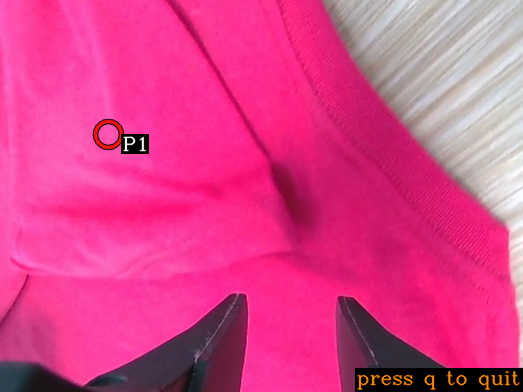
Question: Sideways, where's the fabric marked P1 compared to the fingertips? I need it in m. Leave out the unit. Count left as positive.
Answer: 0.083

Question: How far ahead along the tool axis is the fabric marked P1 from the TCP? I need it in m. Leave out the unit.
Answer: 0.084

